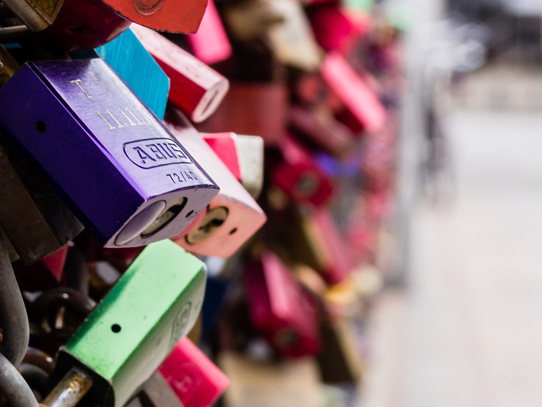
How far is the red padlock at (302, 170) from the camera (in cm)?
124.8
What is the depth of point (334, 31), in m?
1.443
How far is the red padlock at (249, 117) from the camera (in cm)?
106.2
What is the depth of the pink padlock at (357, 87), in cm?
136.8
